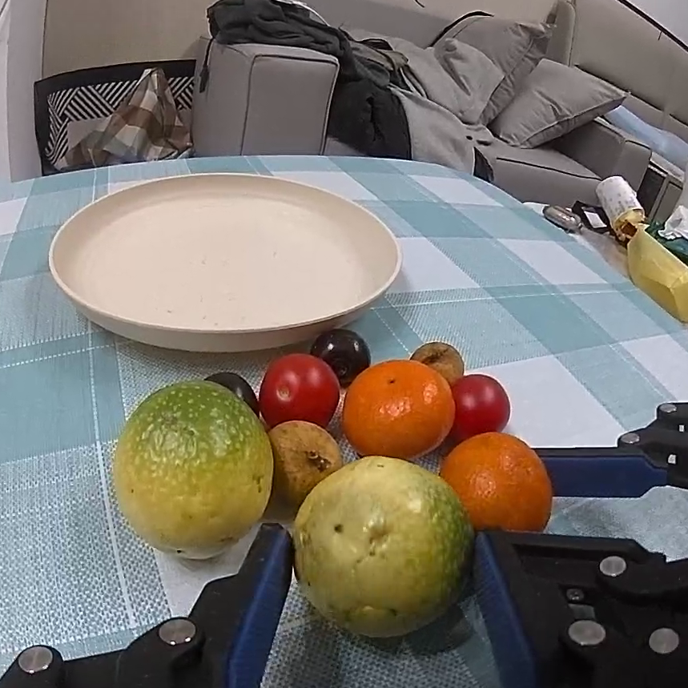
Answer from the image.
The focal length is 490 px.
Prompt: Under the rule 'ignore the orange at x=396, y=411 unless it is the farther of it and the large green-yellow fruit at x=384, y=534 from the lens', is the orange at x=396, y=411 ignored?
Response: no

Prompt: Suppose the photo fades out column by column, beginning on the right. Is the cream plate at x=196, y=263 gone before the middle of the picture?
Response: no

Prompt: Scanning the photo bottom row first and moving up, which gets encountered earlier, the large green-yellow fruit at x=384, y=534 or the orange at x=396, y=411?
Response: the large green-yellow fruit

